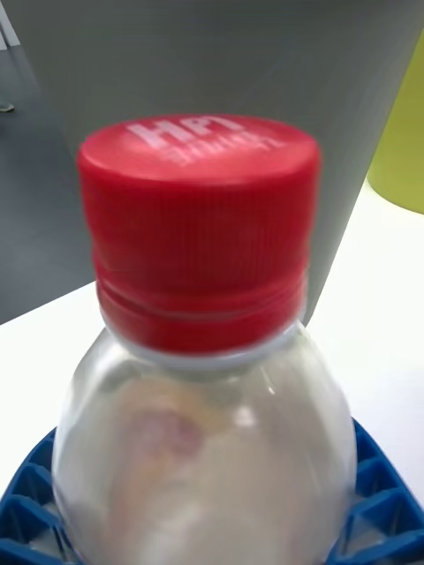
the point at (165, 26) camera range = 103 mm
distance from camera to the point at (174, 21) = 101 mm
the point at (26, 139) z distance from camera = 2656 mm
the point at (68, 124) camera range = 156 mm
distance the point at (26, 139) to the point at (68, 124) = 3029 mm
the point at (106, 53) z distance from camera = 115 mm
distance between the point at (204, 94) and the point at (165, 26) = 23 mm
